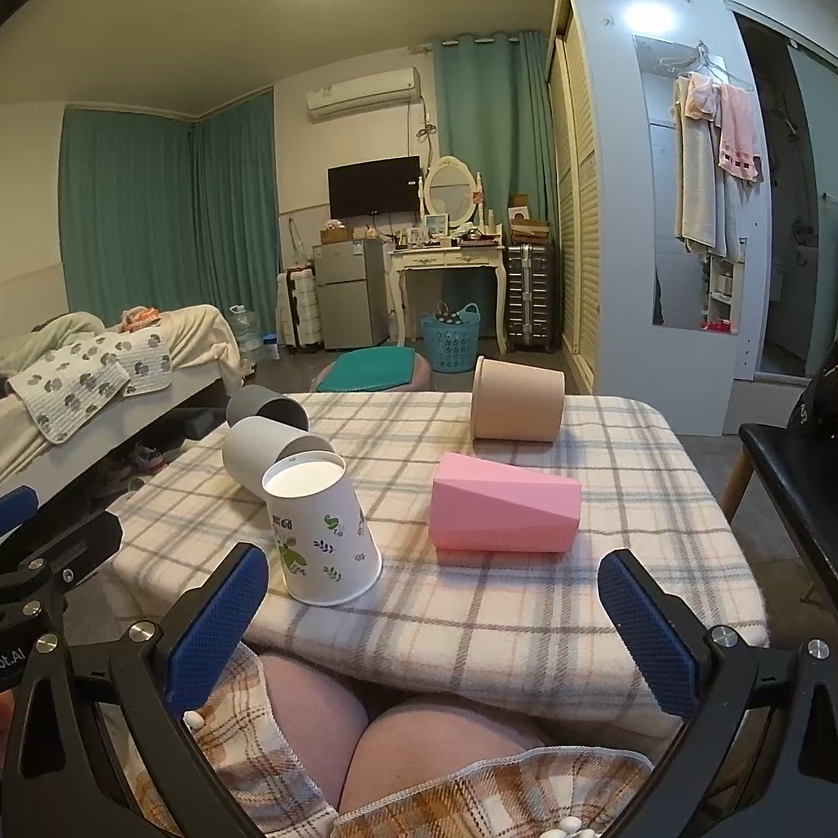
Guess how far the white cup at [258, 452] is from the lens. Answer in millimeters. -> 305 millimeters, roughly.
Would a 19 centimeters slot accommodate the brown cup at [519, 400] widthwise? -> yes
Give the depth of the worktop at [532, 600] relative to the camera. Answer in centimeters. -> Roughly 22.8 centimeters from the viewpoint.
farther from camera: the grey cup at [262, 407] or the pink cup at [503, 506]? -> The grey cup is the farther one.
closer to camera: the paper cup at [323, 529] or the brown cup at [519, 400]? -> The paper cup.
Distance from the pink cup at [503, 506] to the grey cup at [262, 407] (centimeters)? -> Estimated: 27.0 centimeters.
